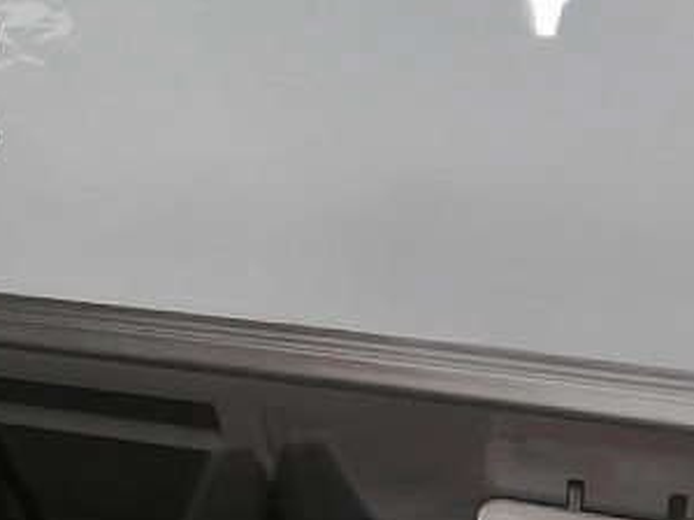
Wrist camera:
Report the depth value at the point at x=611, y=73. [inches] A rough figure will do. That's 14 inches.
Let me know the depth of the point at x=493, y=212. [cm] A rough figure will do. I'd say 37 centimeters.
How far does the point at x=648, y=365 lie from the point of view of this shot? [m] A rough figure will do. The point at x=648, y=365 sits about 0.36 meters away.
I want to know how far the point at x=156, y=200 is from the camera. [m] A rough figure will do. That's 0.39 meters.
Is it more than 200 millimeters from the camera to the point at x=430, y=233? yes
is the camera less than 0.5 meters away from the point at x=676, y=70 yes
